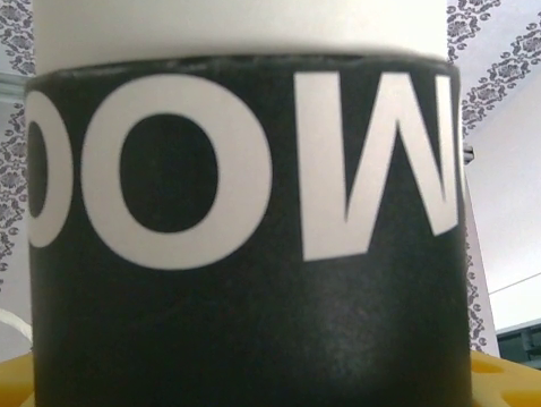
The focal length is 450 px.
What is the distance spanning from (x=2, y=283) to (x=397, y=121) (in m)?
0.757

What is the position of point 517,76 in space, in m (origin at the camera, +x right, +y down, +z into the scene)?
(0.426, -0.218, 0.763)

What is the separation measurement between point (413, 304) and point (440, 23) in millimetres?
43

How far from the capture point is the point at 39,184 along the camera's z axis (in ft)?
0.204

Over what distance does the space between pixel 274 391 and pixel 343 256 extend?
0.019 meters

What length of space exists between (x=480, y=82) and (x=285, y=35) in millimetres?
830

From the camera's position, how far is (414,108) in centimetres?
5.9

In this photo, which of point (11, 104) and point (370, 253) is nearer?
point (370, 253)

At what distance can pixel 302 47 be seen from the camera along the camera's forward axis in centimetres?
5.6

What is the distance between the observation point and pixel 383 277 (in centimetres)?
5.8

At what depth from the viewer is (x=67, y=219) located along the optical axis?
0.058 meters

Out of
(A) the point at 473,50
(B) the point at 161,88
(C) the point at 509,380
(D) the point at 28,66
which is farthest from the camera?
(D) the point at 28,66

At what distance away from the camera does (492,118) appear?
2.820 ft

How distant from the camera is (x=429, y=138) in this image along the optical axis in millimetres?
61

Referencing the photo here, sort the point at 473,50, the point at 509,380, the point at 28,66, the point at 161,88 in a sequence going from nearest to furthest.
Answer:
the point at 161,88 < the point at 509,380 < the point at 473,50 < the point at 28,66

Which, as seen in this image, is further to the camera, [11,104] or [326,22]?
[11,104]

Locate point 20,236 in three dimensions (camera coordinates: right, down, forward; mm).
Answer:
(-401, 53, 706)

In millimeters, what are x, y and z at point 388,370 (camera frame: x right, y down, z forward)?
(16, 22, 59)

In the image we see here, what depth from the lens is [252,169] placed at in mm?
54

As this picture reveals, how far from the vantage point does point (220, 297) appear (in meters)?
0.054

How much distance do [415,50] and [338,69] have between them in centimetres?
1.5

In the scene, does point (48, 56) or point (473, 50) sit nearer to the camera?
point (48, 56)
